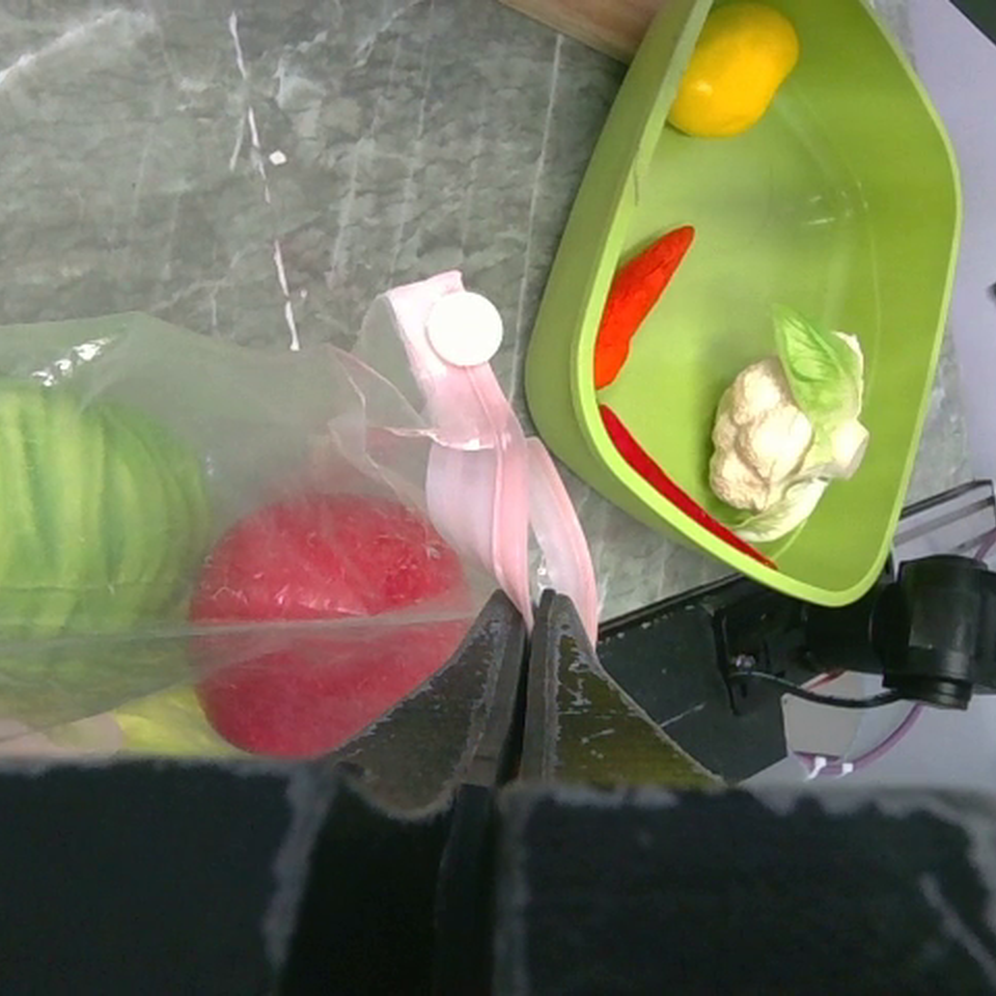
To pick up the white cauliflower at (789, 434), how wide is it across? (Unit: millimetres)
85 millimetres
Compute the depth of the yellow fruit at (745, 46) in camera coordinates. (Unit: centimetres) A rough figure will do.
51 centimetres
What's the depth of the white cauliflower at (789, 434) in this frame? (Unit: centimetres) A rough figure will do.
50 centimetres
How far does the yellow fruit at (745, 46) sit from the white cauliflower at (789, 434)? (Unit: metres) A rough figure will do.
0.22 metres
